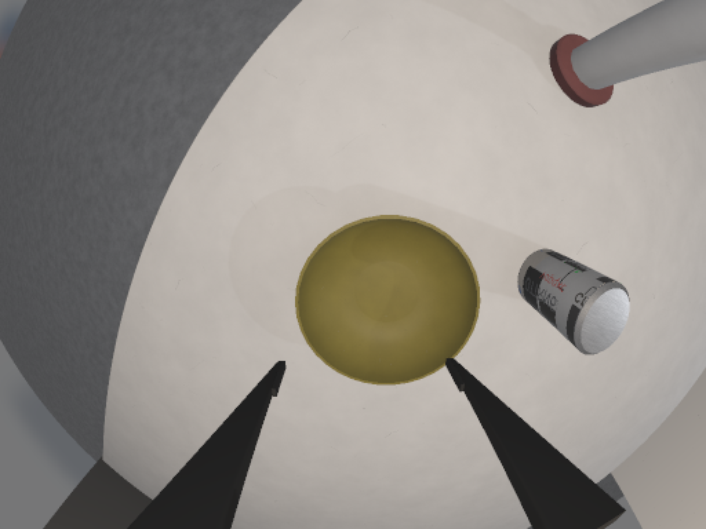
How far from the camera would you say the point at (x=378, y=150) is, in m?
Roughly 0.265 metres.
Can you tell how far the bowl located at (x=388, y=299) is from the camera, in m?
It's about 0.301 metres away.
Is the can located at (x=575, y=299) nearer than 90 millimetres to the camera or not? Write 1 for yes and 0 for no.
0
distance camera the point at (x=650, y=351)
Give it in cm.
It's about 29.7 centimetres away.
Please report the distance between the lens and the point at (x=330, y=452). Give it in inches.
Approximately 15.1 inches.
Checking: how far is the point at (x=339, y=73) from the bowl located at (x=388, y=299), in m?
approx 0.239 metres
